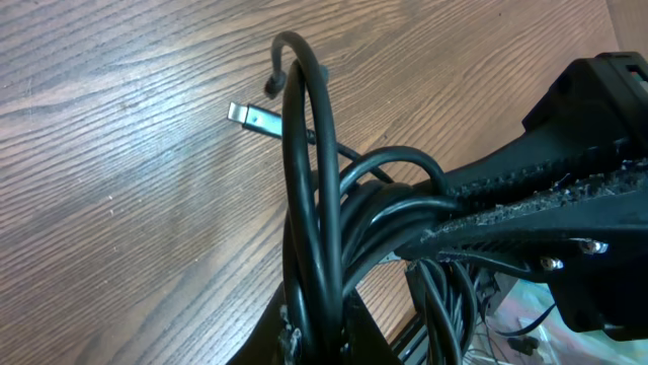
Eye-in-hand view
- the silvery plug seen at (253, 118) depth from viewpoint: 0.141 metres
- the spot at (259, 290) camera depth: 0.295 metres
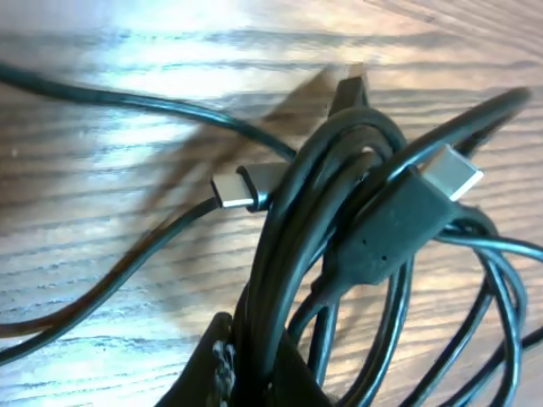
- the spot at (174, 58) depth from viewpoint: 0.113 metres
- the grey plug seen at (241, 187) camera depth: 0.096 metres
